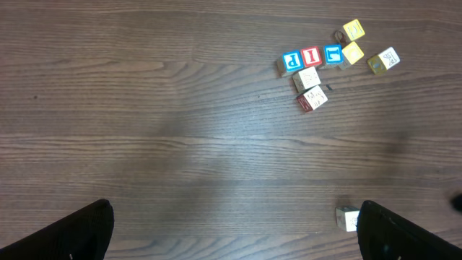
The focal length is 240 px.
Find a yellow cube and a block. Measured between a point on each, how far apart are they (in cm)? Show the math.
Yellow cube: pixel (351, 32), depth ~ 38.9 cm
Block: pixel (307, 79), depth ~ 37.6 cm
Offset across the image ~ 11.5 cm
Depth offset = 38.9 - 37.6 = 1.3 cm
Straight-line distance = sqrt(offset across the image**2 + depth offset**2) = sqrt(11.5**2 + 1.3**2) = 11.6 cm
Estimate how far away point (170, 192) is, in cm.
37.3
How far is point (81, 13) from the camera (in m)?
0.377
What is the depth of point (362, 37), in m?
0.425
